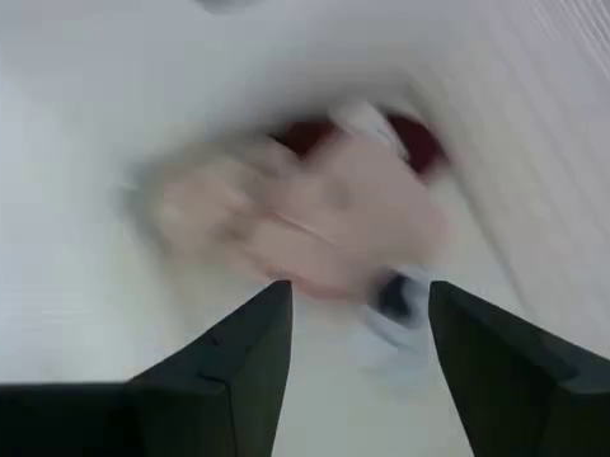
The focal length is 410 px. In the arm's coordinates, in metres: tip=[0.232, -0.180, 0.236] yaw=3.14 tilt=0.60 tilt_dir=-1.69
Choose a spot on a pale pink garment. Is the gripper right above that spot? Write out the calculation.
Pale pink garment: pixel (315, 216)
Going straight down, the gripper lands at: (319, 322)
Gap right in the picture ≈ -0.006 m
Gap up in the picture ≈ 0.071 m
Picture right, in the arm's axes = (cos(yaw), sin(yaw)) = (cos(3.14), sin(3.14)) = (-1.000, 0.002)
Picture up, in the arm's axes = (-sin(yaw), cos(yaw)) = (-0.002, -1.000)
Move = gap right * picture right + gap up * picture up = -0.006 * (-1.000, 0.002) + 0.071 * (-0.002, -1.000) = (0.006, -0.071) m
Target = tip + move = (0.232, -0.180) + (0.006, -0.071) = (0.238, -0.251) m
Length of the move = sqrt(0.006^2 + (-0.071)^2) = 0.071 m
Lined up (within 0.02 m)? 0.071 >= 0.02, so no
